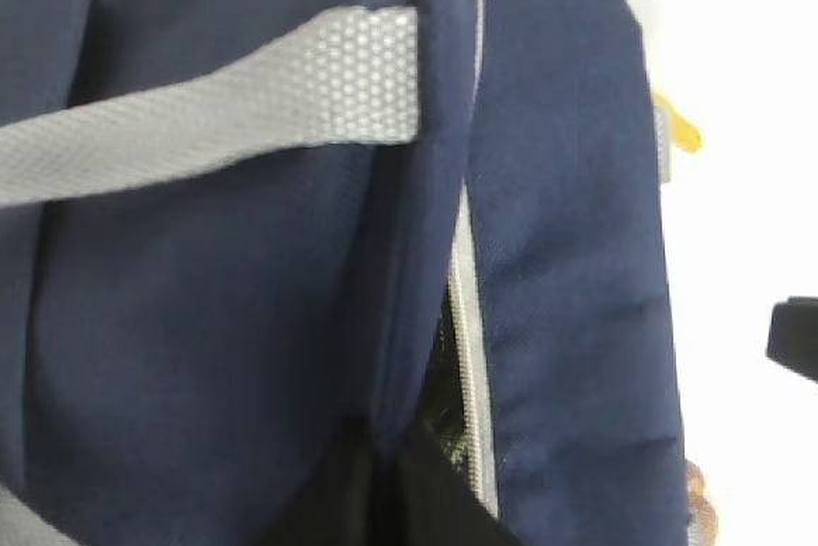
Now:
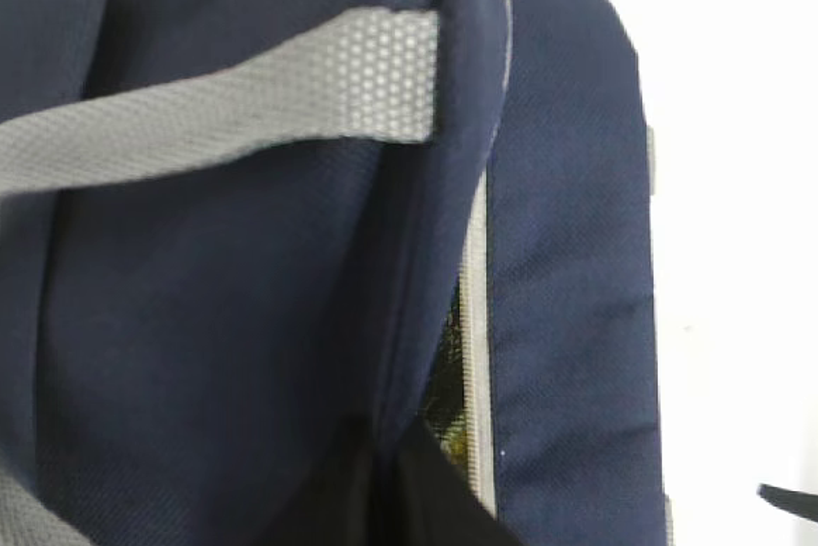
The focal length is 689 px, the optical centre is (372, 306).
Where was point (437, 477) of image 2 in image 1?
on the gripper
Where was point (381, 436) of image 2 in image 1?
on the gripper
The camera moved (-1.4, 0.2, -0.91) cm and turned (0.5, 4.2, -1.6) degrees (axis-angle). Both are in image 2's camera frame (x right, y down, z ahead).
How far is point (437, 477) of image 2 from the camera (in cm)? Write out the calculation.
In image 1: it moves with the camera, so can't triangulate
Estimated depth ~ 9.5 cm
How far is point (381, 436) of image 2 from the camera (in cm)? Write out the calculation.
In image 1: it moves with the camera, so can't triangulate
Estimated depth ~ 10.9 cm
